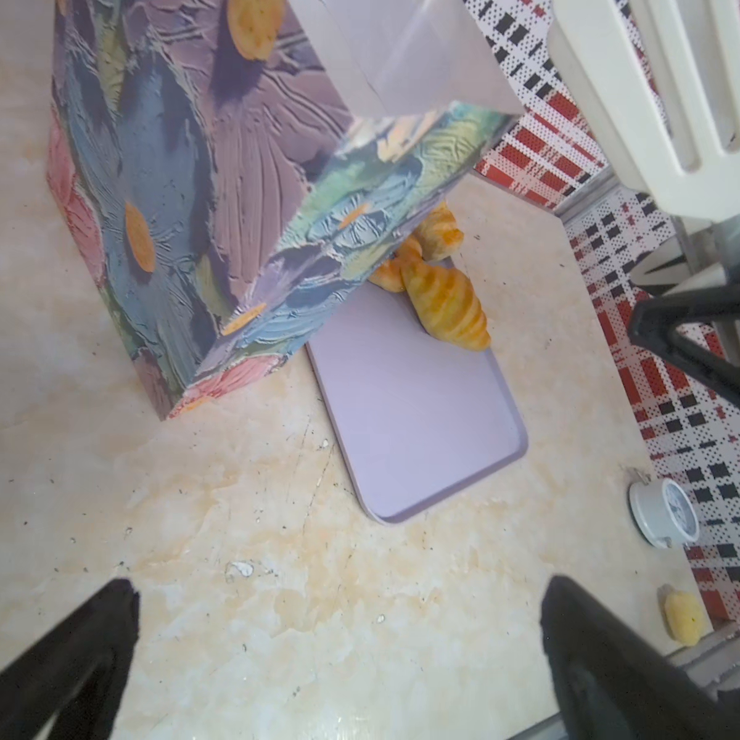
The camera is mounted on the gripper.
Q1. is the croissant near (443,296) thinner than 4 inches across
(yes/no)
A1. yes

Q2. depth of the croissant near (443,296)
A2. Approximately 18.2 inches.

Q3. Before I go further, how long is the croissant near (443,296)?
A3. It comes to about 4.2 inches.

